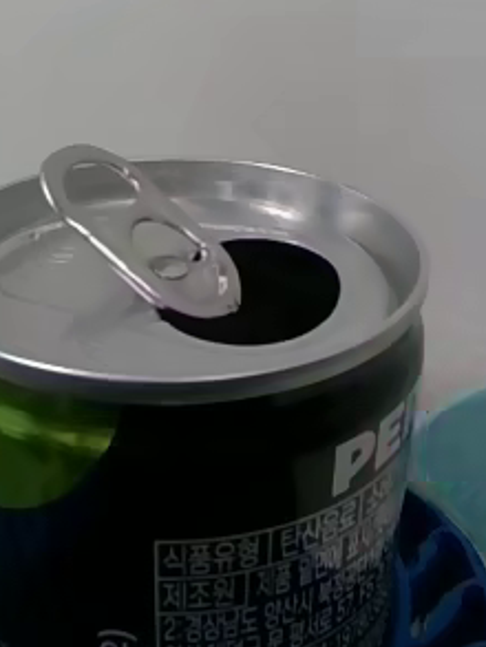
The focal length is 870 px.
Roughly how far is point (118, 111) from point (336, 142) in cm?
14.4

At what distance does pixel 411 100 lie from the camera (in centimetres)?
43.7

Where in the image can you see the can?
[182, 464]

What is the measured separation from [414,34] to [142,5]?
16.2 centimetres

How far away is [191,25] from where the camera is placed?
477 mm

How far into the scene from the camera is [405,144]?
17.60 inches

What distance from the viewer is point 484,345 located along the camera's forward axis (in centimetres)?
46.9

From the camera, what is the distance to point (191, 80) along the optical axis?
0.49 m

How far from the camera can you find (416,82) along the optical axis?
1.419ft

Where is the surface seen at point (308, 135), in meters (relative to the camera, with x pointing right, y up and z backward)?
(0.035, 0.103, -0.471)

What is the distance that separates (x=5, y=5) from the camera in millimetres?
532

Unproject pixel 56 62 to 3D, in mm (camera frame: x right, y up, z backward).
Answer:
(-119, 166, -531)

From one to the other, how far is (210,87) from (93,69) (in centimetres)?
8.4

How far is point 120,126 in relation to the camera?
52.8 cm

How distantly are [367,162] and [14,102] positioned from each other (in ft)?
0.82
